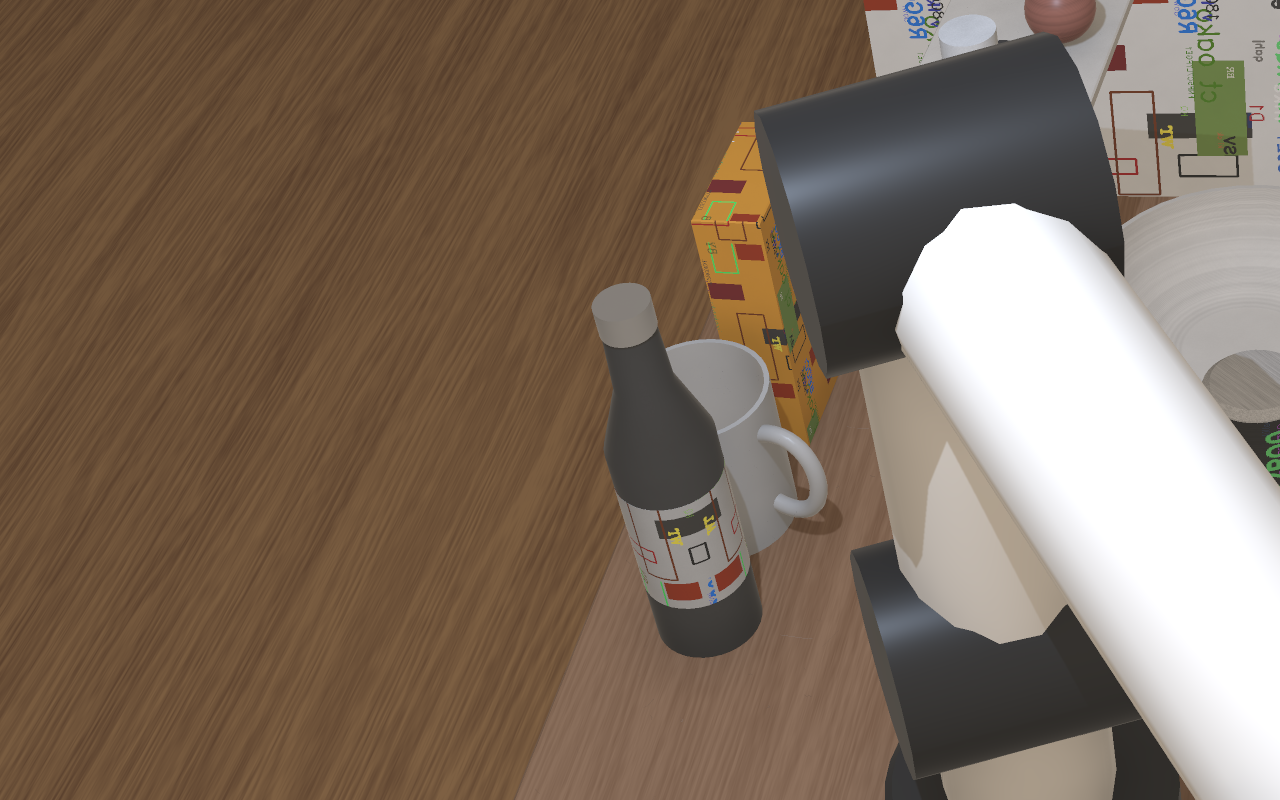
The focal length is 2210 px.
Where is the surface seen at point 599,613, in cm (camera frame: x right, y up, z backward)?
(-2.3, -12.2, -126.0)

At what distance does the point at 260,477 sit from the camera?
98.78 inches

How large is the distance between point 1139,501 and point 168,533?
6.135ft

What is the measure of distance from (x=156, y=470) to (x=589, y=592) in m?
0.602

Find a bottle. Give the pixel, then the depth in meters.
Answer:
(673, 487), 1.133 meters

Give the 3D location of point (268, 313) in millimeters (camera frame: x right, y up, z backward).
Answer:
(-462, 108, -2745)

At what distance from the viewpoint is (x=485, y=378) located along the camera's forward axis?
2556 millimetres

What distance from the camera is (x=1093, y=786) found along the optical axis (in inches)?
40.34

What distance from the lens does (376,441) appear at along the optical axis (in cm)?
251.3

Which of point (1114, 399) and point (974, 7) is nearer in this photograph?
point (1114, 399)

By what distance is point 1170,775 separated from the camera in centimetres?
104.9

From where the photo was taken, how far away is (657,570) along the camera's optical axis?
1.178 metres

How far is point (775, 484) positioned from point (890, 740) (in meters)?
0.176

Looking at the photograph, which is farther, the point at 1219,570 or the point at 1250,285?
the point at 1250,285

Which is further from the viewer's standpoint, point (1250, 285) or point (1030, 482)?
point (1250, 285)

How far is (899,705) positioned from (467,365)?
1.666 metres

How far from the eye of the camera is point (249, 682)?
2.266 m

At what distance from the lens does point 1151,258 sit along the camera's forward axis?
134.3 cm
